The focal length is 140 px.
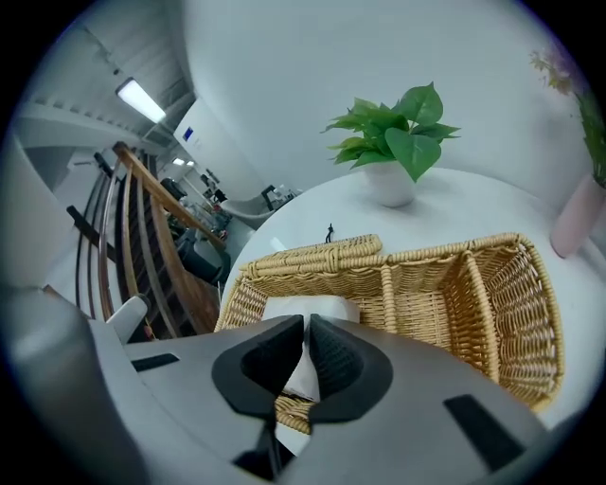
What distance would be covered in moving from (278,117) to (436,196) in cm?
84.1

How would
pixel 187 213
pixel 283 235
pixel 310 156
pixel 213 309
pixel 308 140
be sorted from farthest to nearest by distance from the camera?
pixel 187 213 > pixel 213 309 > pixel 310 156 > pixel 308 140 > pixel 283 235

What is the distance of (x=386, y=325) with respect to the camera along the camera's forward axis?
3.24 inches

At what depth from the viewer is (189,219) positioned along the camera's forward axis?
185.2 cm

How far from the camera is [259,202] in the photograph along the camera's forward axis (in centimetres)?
115.8

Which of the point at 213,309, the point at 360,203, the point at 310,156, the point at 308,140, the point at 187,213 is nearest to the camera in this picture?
the point at 360,203

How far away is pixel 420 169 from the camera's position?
10.7cm

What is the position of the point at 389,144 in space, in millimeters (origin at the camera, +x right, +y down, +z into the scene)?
(85, -104, 117)

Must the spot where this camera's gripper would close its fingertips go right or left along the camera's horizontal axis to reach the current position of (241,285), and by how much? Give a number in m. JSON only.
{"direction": "left", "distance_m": 0.080}

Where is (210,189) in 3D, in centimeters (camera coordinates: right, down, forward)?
(-220.6, -128.7, 282.5)

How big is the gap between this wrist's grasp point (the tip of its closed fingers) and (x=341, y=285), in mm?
63

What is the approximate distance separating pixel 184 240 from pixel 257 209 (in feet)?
3.787

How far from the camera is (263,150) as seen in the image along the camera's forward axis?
115.2 cm

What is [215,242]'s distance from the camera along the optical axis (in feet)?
6.667

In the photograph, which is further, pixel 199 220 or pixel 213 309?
pixel 199 220

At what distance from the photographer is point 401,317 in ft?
0.458

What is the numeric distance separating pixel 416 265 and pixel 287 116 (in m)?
0.840

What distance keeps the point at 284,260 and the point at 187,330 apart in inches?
46.99

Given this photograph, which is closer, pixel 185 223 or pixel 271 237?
pixel 271 237

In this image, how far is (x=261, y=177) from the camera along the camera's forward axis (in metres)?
2.057

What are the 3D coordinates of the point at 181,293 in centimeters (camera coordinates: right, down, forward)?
(-109.4, 41.4, 98.7)

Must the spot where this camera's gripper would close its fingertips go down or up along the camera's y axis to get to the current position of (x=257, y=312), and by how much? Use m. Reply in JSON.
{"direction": "down", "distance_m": 0.041}

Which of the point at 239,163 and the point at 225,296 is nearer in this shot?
the point at 225,296

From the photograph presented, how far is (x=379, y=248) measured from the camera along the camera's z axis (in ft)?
0.385

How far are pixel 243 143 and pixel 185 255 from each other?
1.496m

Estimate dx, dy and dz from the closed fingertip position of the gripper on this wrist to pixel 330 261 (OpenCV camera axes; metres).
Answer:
(0.029, -0.038, 0.021)

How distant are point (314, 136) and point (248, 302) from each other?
2.330 ft
